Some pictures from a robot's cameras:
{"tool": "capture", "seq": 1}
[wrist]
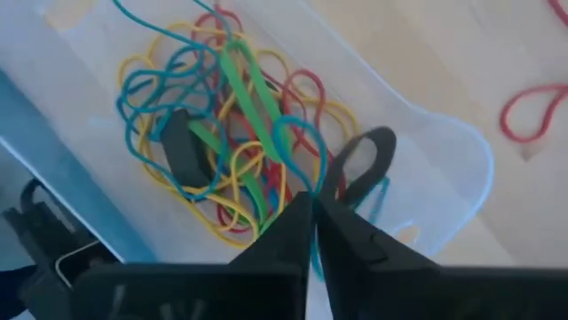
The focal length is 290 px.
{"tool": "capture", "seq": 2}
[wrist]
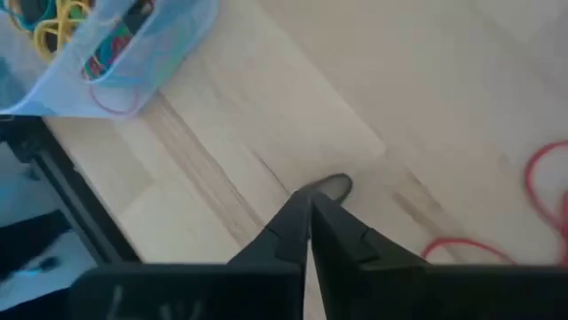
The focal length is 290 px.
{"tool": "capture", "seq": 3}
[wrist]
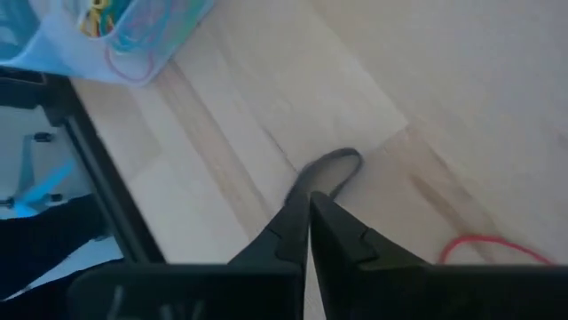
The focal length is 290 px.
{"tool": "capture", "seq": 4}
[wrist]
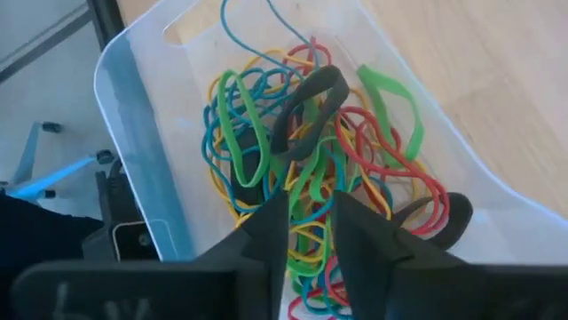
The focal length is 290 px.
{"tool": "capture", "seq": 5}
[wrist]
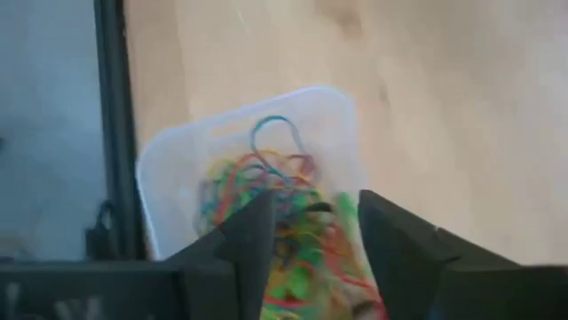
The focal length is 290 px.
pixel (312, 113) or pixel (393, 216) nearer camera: Pixel (393, 216).
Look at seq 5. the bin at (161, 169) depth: 9.5 inches.
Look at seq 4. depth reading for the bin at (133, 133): 9.3 inches.
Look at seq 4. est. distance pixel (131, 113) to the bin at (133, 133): 0.7 inches.
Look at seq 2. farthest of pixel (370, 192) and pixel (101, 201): Pixel (101, 201).
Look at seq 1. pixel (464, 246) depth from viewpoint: 7.5 inches.
